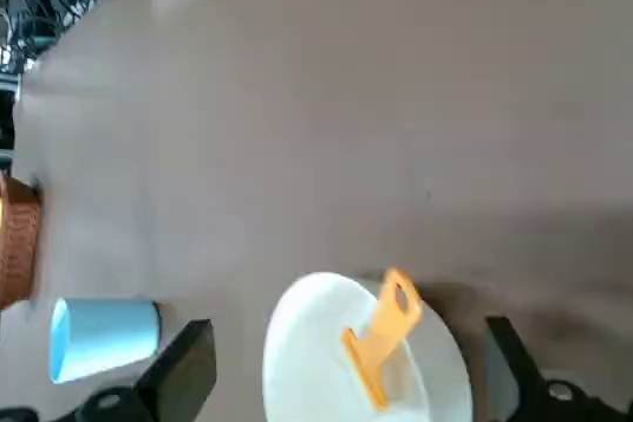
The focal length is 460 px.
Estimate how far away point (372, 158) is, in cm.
26.9
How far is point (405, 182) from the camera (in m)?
0.250
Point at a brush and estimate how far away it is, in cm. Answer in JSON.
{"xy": [384, 333], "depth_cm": 20.2}
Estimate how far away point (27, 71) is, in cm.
124.5
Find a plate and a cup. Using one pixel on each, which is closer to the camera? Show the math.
Plate: at (317, 348), depth ≈ 24.5 cm
Cup: at (102, 336), depth ≈ 42.6 cm
Depths: 24.5 < 42.6
Answer: plate
